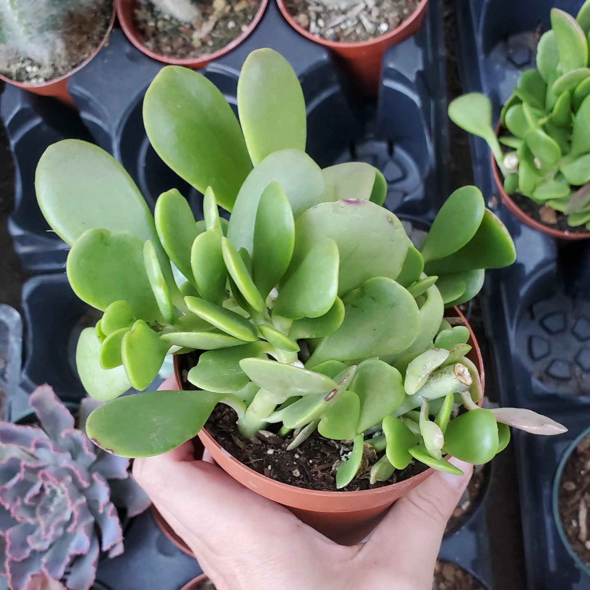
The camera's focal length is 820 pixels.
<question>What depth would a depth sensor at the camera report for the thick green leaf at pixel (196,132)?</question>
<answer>10.3 inches</answer>
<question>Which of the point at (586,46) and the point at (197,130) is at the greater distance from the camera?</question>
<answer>The point at (586,46)</answer>
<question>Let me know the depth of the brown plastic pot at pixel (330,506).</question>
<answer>10.8 inches</answer>
